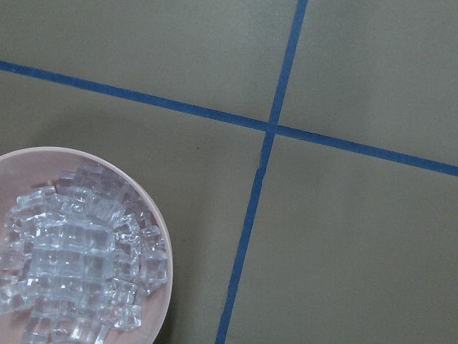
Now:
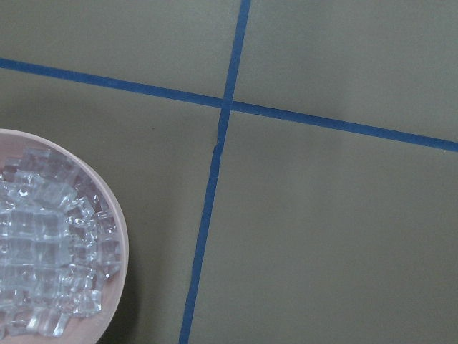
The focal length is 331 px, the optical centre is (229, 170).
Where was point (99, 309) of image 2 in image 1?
[138, 324]
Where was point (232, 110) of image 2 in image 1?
[277, 134]
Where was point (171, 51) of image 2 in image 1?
[220, 74]
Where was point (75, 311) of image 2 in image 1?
[116, 324]
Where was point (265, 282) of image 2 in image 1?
[300, 307]
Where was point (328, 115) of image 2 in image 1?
[374, 143]
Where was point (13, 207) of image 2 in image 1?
[64, 219]
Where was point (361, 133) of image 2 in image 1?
[406, 164]
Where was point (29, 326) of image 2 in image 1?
[72, 336]
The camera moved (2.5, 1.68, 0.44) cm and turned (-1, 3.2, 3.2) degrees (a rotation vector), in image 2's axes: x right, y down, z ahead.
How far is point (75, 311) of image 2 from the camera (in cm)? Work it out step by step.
Same point in image 1: (116, 324)
Lens distortion: small
Corrected for the turn = (116, 324) rotated by (1, -3.2, -3.2) degrees = (105, 327)
Parallax in x = 105 - 75 = 30 px
Pixels from centre = 105 - 229 = -124 px
Depth = (focal length * move right - pixels from centre * move ahead) / parallax = (331 * 2.5 - (-124) * 0.44) / 30 = (827.5 - (-54.56)) / 30 = 882.06 / 30 = 29.4 cm
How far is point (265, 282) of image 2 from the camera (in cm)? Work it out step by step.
Same point in image 1: (300, 307)
Lens distortion: small
Corrected for the turn = (300, 307) rotated by (1, -3.2, -3.2) degrees = (288, 295)
Parallax in x = 288 - 265 = 23 px
Pixels from centre = 288 - 229 = 59 px
Depth = (focal length * move right - pixels from centre * move ahead) / parallax = (331 * 2.5 - 59 * 0.44) / 23 = (827.5 - 25.96) / 23 = 801.54 / 23 = 34.8 cm
